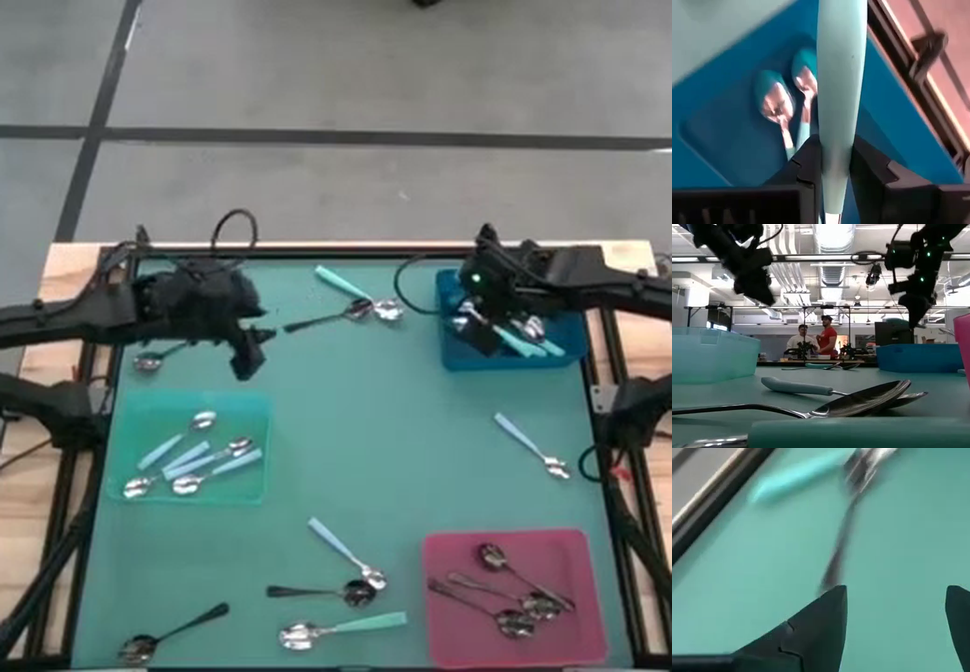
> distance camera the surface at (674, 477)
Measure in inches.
I'd say 61.0 inches.
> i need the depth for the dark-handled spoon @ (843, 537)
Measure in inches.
Close to 11.9 inches.
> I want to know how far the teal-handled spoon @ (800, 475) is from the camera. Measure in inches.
It's 12.8 inches away.
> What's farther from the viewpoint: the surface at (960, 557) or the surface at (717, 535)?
the surface at (717, 535)
